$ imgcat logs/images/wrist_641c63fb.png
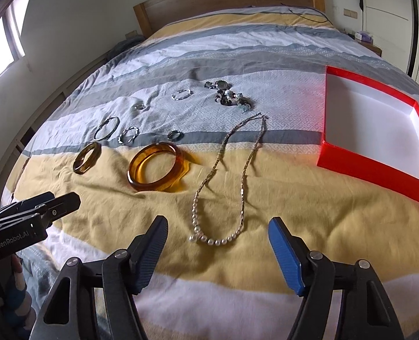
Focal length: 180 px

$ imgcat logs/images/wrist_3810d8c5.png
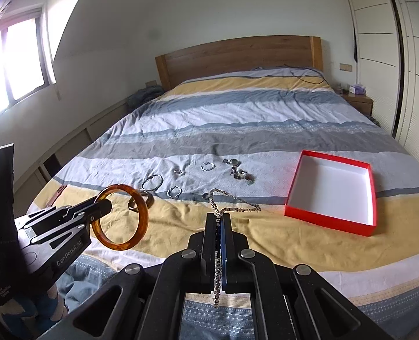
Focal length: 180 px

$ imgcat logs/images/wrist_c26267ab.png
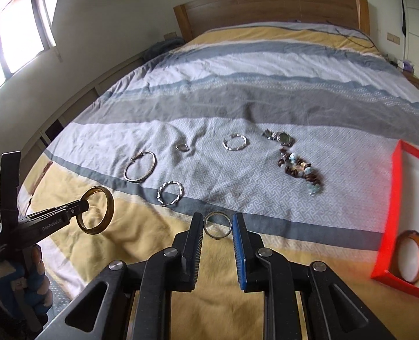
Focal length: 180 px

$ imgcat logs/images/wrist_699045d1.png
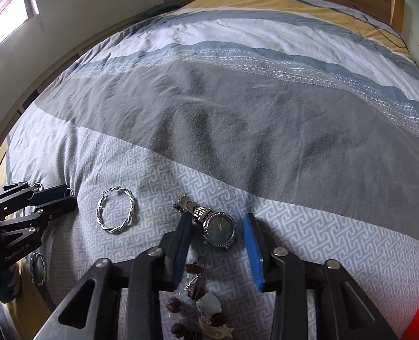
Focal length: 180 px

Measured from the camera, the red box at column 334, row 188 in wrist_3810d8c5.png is 35.9 cm away.
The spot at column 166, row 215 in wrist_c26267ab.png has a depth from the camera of 22.9 cm.
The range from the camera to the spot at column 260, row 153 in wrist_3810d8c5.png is 53.4 cm.
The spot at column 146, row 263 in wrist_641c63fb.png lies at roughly 7.2 cm from the camera.
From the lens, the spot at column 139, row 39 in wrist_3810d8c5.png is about 169.5 cm away.
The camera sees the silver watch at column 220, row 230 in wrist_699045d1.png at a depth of 10.3 cm.
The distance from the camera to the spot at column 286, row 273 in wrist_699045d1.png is 5.9 cm.
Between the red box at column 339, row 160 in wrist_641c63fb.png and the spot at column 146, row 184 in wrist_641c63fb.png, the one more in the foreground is the red box at column 339, row 160 in wrist_641c63fb.png.
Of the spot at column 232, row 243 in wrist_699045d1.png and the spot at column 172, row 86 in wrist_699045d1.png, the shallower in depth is the spot at column 232, row 243 in wrist_699045d1.png.
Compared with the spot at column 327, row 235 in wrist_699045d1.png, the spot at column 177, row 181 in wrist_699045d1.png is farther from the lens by 4.4 cm.
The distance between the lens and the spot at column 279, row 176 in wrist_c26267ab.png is 22.8 cm.
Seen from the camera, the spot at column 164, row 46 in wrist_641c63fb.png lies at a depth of 84.2 cm.
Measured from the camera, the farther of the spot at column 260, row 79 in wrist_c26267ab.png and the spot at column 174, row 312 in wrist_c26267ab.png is the spot at column 260, row 79 in wrist_c26267ab.png.
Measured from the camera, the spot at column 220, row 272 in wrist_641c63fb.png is 13.3 cm away.
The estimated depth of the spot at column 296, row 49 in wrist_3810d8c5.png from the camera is 137.1 cm.
